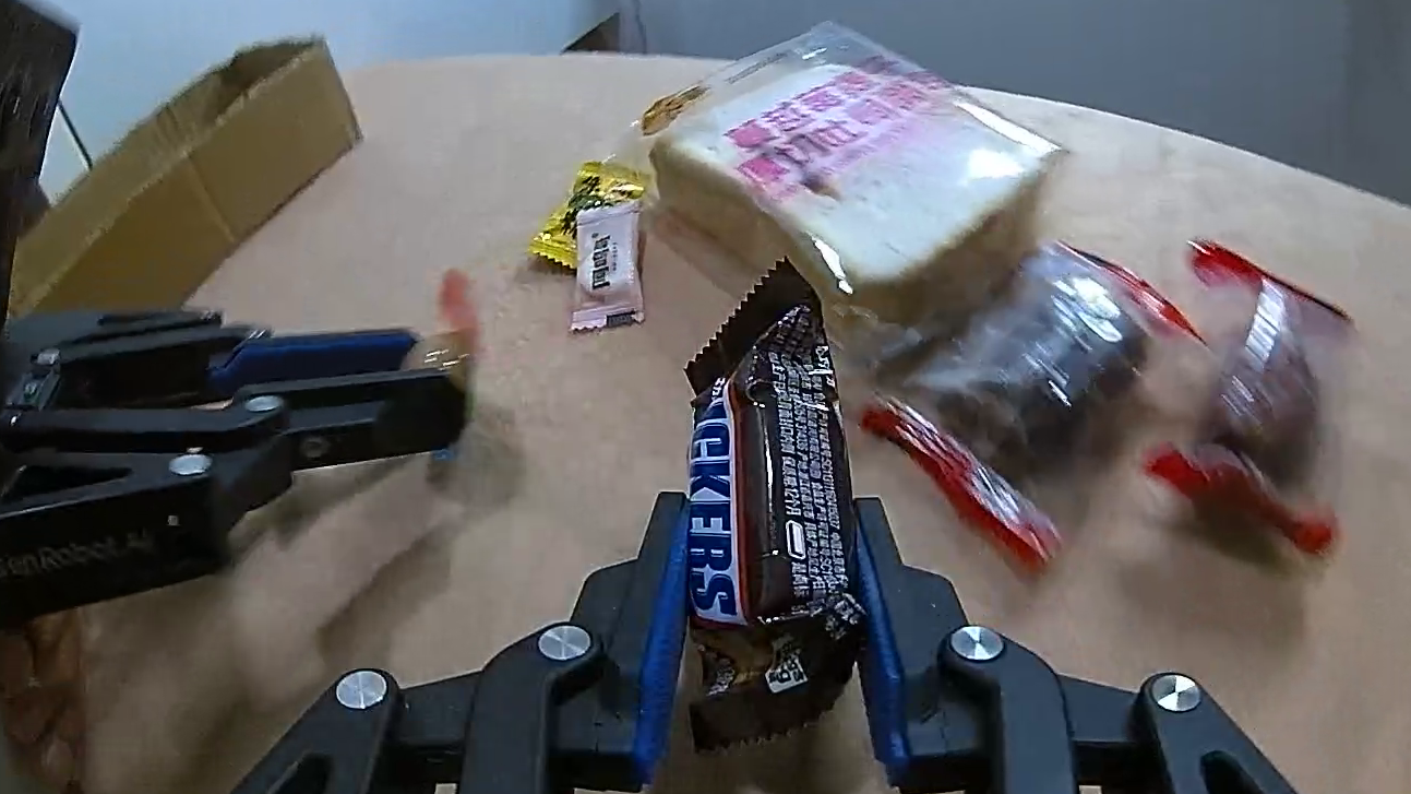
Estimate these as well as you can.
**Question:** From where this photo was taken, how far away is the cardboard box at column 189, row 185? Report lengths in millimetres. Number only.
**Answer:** 226

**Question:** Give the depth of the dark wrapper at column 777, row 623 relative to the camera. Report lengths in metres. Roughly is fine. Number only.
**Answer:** 0.08

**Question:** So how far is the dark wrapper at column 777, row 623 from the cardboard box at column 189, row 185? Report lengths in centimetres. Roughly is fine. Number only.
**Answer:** 32

